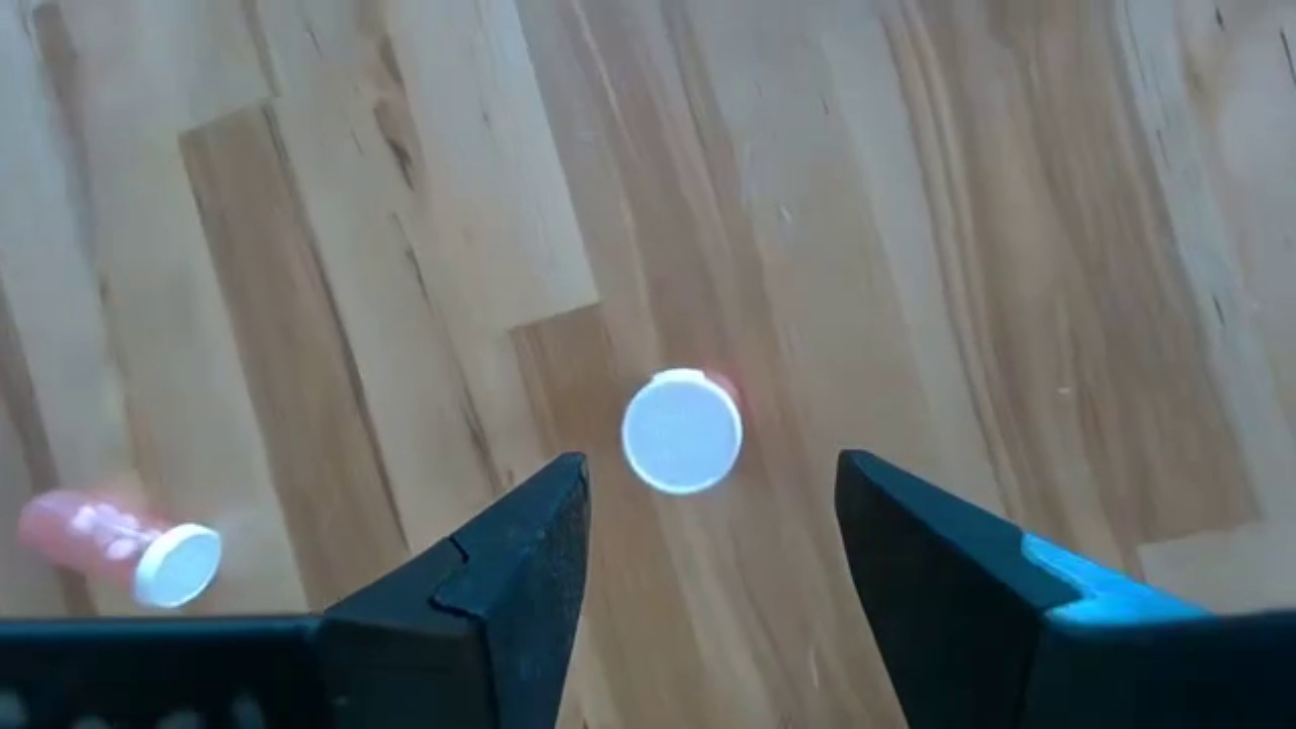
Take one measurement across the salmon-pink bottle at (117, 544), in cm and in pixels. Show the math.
Real size ≈ 2.5 cm
Opposite edges: (108, 579), (128, 509)
Size in the image = √((128 − 108)² + (579 − 509)²) = 73 px
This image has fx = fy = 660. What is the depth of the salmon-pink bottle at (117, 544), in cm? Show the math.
Distance = focal length × real size ÷ size in the image = 660 × 2.5 ÷ 73 = 22.6 cm
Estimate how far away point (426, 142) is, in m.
0.215
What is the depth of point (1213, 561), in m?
0.182
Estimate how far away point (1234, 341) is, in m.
0.180
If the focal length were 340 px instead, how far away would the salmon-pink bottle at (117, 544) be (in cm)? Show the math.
Distance = focal length × real size ÷ size in the image = 340 × 2.5 ÷ 73 = 11.6 cm
